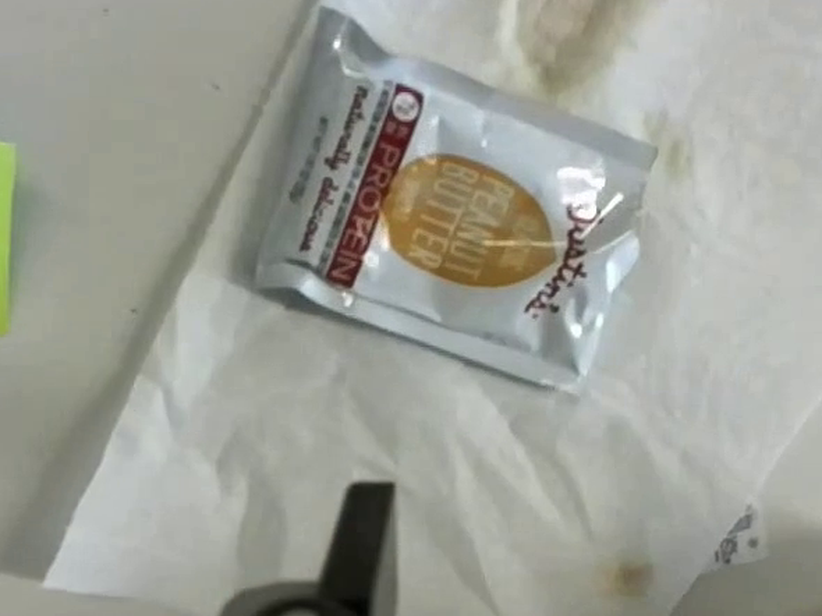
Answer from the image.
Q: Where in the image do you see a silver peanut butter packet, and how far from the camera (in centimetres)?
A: [468, 212], 26.6 centimetres
